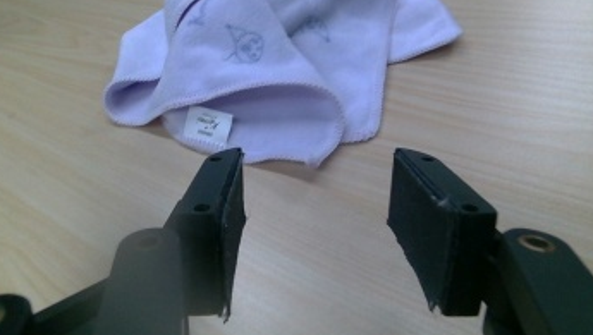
does the point at [85, 282] sit closer to the lens than the small label at [208, 124] does
Answer 'missing' if you can't see it. Yep.
The point at [499, 62] — depth, in millimeters? 233 millimetres.
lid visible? Nope.
Estimate the real-world distance between the point at [437, 294] and the point at [140, 188]. Give it in millimeters. 173 millimetres.
